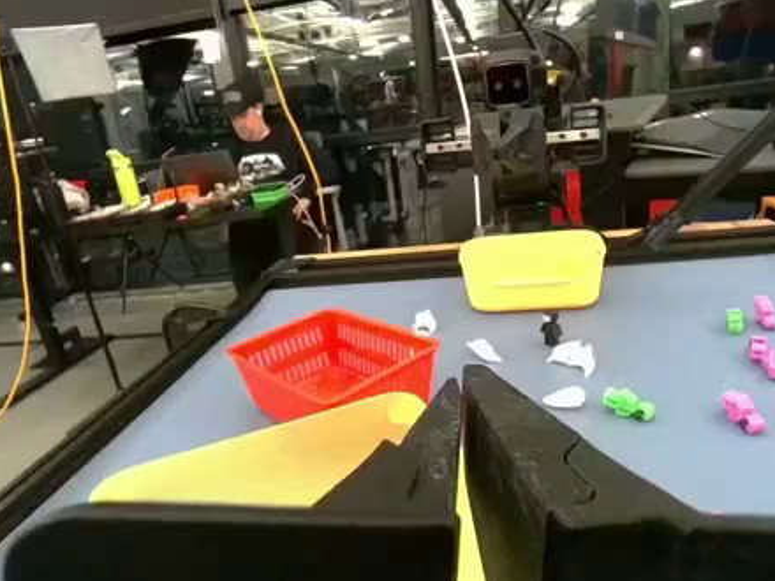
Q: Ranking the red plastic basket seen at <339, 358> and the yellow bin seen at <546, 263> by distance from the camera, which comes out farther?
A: The yellow bin.
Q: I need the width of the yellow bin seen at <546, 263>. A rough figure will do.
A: Approximately 146 millimetres.
